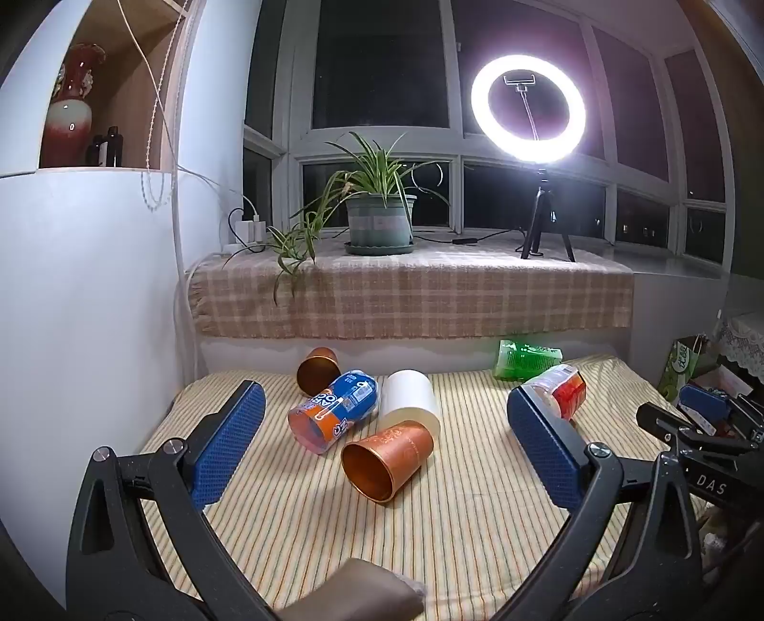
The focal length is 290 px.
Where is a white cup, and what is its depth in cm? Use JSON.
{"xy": [411, 401], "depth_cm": 31.5}
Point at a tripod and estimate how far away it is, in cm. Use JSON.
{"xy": [539, 208], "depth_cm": 51.1}
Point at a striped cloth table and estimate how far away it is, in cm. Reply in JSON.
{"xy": [334, 535], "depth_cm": 20.7}
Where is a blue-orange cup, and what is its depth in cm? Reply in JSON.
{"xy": [334, 413], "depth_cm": 31.9}
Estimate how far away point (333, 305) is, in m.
0.481
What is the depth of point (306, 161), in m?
1.081
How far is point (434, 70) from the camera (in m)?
0.953
